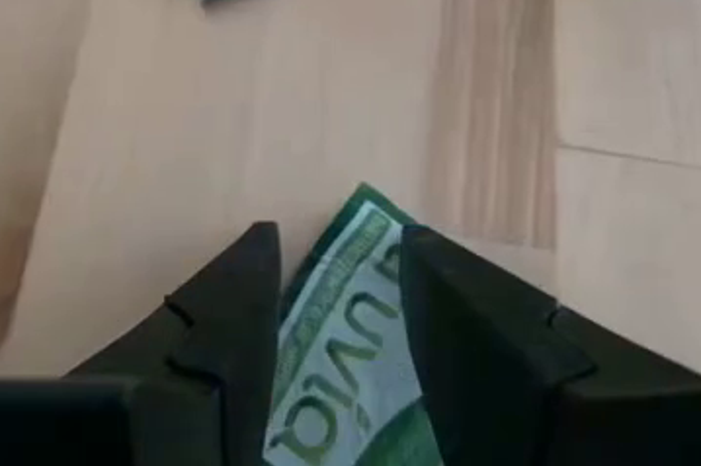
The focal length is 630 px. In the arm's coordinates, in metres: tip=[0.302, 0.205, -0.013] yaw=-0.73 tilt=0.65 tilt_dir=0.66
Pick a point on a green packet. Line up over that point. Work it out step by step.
Green packet: pixel (336, 365)
Spot straight below the gripper: (336, 251)
Offset right in the image ≈ 0.000 m
Offset up in the image ≈ -0.019 m
Image right, in the arm's axes = (cos(yaw), sin(yaw)) = (cos(-0.73), sin(-0.73)) = (0.745, -0.667)
Image up, in the arm's axes = (-sin(yaw), cos(yaw)) = (0.667, 0.745)
Move = offset right × image right + offset up × image up = 0.000 × (0.745, -0.667) + (-0.019) × (0.667, 0.745) = (-0.013, -0.014) m
New position = tip + move = (0.302, 0.205) + (-0.013, -0.014) = (0.289, 0.191) m
Distance to move = √((-0.013)² + (-0.014)²) = 0.019 m
Lined up before moving (within 0.02 m)? 0.019 < 0.02, so yes
